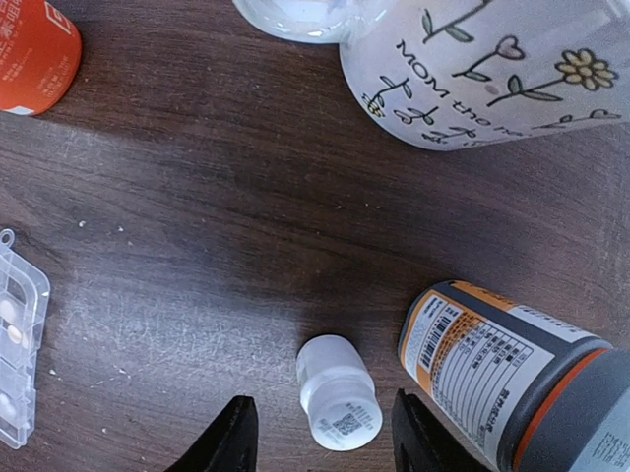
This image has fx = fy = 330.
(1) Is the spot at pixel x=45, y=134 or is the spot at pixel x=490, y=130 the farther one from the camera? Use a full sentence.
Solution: Between the spot at pixel x=45, y=134 and the spot at pixel x=490, y=130, the object deeper in the scene is the spot at pixel x=45, y=134.
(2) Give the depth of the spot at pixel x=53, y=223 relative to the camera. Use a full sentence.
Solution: The estimated depth of the spot at pixel x=53, y=223 from the camera is 4.9 inches.
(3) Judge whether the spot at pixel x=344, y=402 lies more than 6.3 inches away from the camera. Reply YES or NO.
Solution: NO
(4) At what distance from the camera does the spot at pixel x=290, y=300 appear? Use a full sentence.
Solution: In camera coordinates, the spot at pixel x=290, y=300 has a depth of 5.7 inches.
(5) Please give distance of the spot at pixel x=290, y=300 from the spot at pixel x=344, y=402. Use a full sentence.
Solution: The actual distance between the spot at pixel x=290, y=300 and the spot at pixel x=344, y=402 is close to 2.2 inches.
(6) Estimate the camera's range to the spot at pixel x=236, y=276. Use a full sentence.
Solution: The range from the camera to the spot at pixel x=236, y=276 is 5.5 inches.
